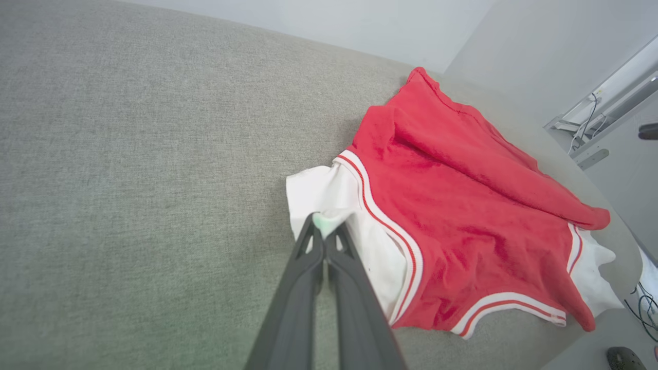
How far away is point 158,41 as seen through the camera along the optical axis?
24.6cm

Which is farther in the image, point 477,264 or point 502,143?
point 502,143

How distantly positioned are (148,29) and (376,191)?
0.287 meters

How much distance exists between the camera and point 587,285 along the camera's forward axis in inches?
9.69

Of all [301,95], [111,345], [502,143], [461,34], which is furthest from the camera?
[461,34]

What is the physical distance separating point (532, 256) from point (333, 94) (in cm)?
25.3

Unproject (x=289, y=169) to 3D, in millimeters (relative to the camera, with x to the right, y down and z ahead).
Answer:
(-29, -6, 199)

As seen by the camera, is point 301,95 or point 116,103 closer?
point 116,103

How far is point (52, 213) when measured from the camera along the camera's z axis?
0.133m

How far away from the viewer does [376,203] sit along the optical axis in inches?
7.59

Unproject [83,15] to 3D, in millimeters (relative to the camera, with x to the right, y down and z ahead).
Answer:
(-253, -170, 245)

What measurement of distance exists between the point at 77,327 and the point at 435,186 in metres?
0.265

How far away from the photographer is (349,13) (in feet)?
1.748

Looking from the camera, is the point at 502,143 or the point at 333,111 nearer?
the point at 333,111

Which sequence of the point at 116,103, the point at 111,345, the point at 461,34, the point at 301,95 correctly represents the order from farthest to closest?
1. the point at 461,34
2. the point at 301,95
3. the point at 116,103
4. the point at 111,345

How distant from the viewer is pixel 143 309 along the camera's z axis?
12.9cm

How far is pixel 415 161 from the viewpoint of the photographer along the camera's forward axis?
245 millimetres

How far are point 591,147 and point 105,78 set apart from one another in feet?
5.964

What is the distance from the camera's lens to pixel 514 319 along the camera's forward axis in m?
0.205

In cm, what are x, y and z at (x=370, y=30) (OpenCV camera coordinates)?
(10.2, -34.5, 58.0)

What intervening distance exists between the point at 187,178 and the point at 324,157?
0.106 metres

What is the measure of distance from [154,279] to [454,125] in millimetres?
337

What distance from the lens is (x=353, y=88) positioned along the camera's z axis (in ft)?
0.980
